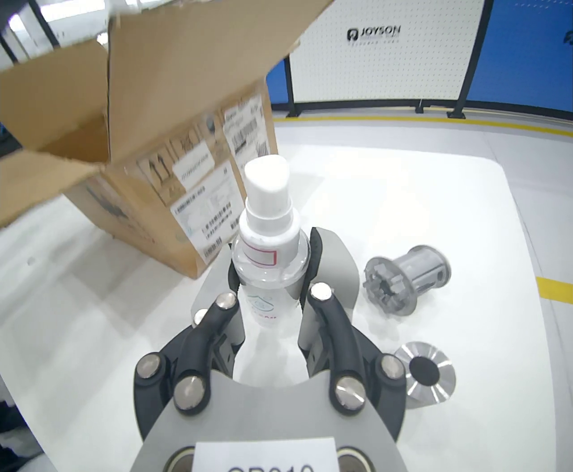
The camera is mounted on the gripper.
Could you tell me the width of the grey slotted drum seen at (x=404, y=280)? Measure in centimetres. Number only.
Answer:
4.6
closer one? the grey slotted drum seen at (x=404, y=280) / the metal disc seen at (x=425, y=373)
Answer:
metal disc
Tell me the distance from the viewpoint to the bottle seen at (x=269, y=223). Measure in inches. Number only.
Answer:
3.1
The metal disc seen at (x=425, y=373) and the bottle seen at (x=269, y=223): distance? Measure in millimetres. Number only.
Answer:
147
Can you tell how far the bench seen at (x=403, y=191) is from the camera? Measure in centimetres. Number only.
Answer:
33.0
